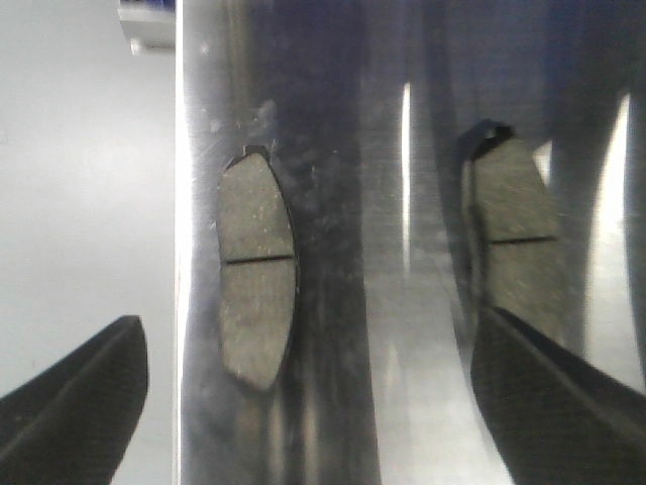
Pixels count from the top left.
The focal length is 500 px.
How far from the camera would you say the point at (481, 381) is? 4 inches
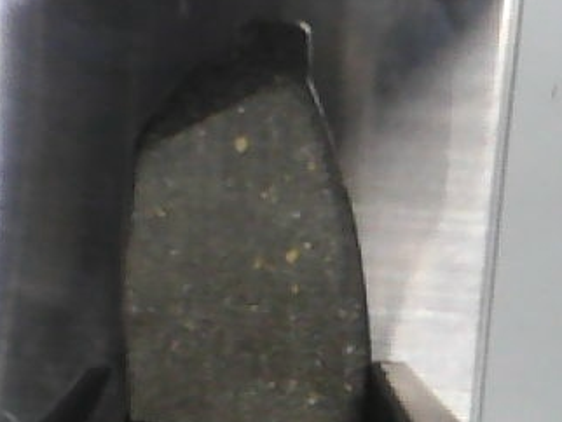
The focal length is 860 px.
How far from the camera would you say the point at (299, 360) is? 4 inches
